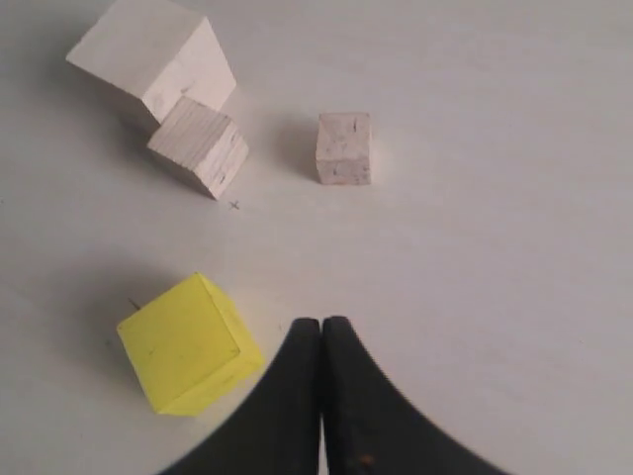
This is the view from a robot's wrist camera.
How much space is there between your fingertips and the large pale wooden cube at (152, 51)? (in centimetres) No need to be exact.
Around 31 cm.
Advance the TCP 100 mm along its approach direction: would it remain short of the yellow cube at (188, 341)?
Yep.
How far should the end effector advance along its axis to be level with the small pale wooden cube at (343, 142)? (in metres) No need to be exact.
Around 0.25 m.
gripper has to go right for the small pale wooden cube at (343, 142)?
Yep.
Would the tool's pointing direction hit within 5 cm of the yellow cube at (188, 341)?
Nope.
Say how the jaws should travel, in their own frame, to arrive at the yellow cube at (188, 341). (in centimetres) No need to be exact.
Left 8 cm / down 10 cm / forward 15 cm.
